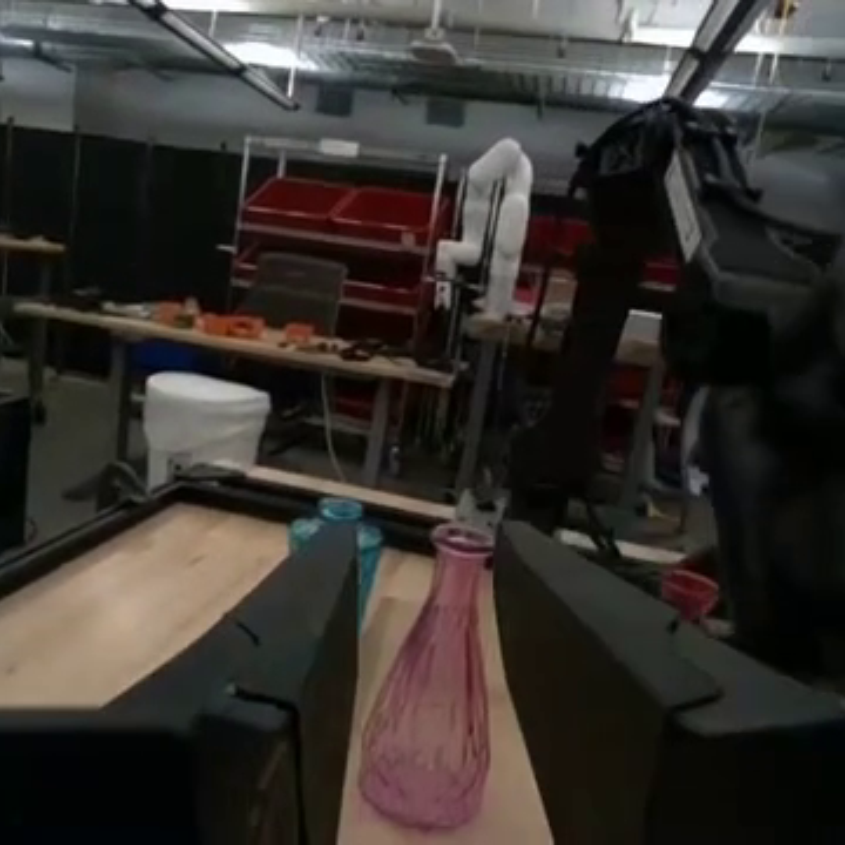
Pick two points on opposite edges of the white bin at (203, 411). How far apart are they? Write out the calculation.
True size ≈ 40.8 cm
Edges: (146, 430), (261, 430)
Size in pixels = 261 − 146 = 115 px
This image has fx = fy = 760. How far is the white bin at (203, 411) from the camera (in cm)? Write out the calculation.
Depth = focal length × true size / size in pixels = 760 × 40.8 / 115 = 269.6 cm
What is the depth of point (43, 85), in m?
4.998
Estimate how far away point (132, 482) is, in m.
0.748
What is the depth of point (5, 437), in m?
2.440
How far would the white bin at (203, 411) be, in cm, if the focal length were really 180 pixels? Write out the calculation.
Depth = focal length × true size / size in pixels = 180 × 40.8 / 115 = 63.9 cm
